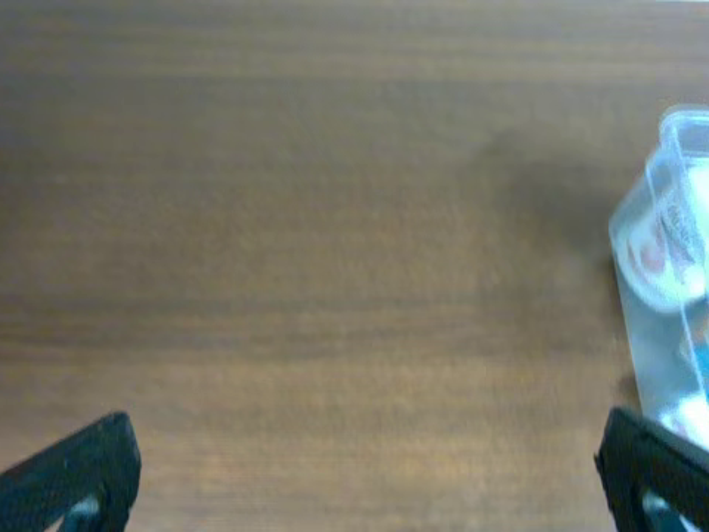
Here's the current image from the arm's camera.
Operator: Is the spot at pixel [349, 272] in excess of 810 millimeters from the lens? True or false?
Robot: False.
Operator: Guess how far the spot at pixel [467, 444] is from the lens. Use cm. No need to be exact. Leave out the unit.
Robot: 29
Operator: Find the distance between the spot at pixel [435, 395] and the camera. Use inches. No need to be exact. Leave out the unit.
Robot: 12
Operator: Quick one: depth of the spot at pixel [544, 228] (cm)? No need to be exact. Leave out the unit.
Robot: 37
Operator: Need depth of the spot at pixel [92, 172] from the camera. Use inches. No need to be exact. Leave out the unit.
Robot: 16
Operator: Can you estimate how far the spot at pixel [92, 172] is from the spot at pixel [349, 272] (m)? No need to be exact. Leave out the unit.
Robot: 0.23
